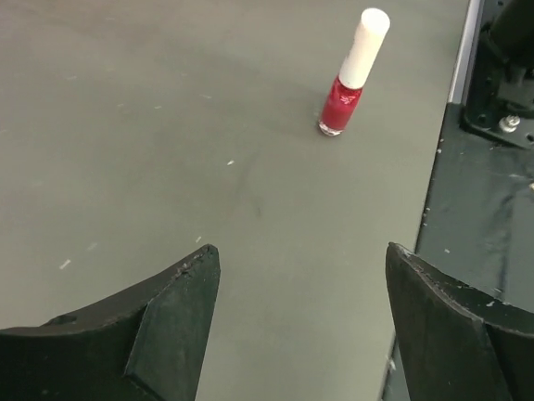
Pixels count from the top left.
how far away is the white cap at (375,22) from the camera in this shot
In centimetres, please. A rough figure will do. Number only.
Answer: 18
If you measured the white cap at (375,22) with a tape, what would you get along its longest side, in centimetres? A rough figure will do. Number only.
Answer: 5
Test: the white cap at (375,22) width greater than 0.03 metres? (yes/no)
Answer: no
